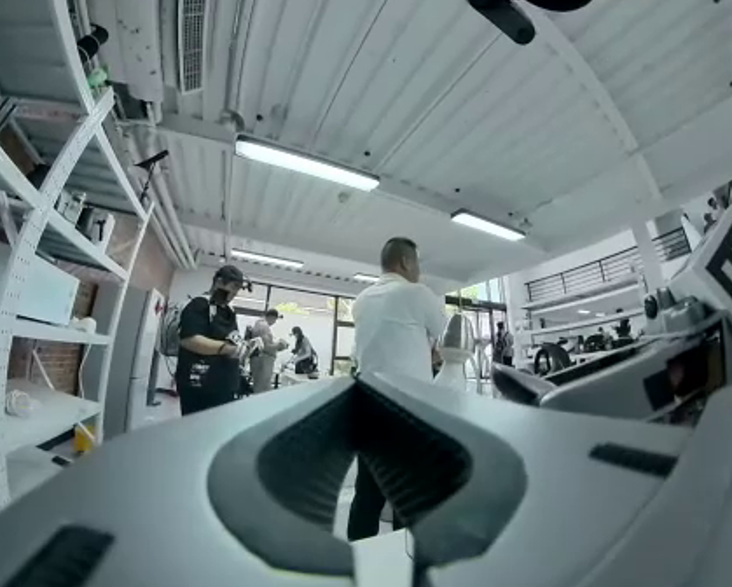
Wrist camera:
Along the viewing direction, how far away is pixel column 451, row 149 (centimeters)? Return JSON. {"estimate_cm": 216.8}
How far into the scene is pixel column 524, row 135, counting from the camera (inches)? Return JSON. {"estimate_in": 75.0}
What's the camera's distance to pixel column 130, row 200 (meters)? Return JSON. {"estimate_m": 1.180}
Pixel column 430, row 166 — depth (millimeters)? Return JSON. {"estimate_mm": 2423}
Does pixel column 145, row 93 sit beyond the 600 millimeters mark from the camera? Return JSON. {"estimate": true}
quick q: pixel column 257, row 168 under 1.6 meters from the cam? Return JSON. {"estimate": false}
